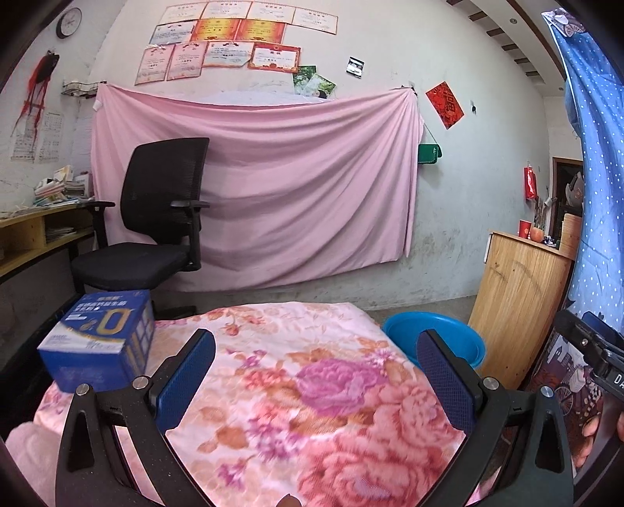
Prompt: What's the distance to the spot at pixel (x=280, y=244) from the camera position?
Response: It's roughly 123.1 centimetres from the lens.

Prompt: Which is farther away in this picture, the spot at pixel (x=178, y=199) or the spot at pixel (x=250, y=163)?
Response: The spot at pixel (x=250, y=163) is deeper.

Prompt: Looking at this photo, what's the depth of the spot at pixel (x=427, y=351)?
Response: About 9.4 centimetres.

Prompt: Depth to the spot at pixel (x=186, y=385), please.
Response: About 7.4 centimetres from the camera.

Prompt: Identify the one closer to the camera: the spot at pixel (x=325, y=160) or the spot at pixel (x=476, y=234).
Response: The spot at pixel (x=325, y=160) is closer to the camera.

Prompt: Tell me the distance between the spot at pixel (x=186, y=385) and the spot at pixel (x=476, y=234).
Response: The distance is about 226.9 centimetres.

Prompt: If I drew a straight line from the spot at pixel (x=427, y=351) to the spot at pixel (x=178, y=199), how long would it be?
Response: Looks like 104.5 centimetres.

